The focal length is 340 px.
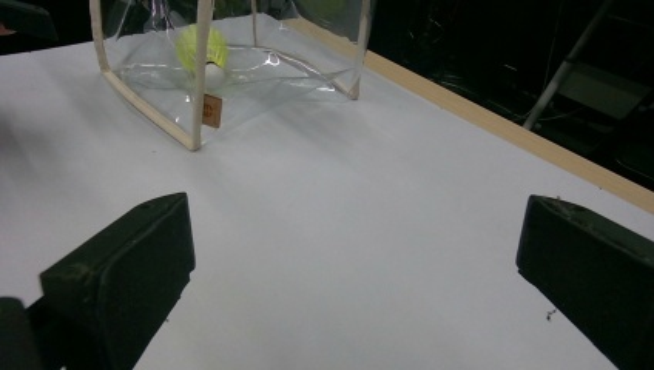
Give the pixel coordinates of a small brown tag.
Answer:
[210,108]

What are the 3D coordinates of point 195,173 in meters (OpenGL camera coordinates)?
(-0.123, 0.010, -0.313)

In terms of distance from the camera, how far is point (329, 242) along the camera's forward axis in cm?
27.4

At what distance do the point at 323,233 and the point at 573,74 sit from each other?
1532 millimetres

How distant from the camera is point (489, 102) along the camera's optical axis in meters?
1.744

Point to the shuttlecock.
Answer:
(188, 50)

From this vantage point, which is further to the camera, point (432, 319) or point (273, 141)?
point (273, 141)

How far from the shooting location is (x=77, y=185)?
11.29 inches

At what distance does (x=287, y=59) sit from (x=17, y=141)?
324 millimetres

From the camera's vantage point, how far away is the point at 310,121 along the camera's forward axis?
0.394 m

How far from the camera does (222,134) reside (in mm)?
358

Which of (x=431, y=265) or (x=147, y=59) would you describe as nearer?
(x=431, y=265)

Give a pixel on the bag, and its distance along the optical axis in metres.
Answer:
(233, 70), 0.450 metres

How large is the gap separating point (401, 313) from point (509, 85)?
191.9 centimetres

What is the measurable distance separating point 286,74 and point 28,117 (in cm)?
29.0

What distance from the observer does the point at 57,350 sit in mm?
54

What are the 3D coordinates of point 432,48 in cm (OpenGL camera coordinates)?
(59.1, 75.7, -185.9)

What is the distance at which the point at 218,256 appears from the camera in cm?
25.3

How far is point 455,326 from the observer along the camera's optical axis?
9.24 inches

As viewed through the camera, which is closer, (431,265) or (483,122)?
(431,265)
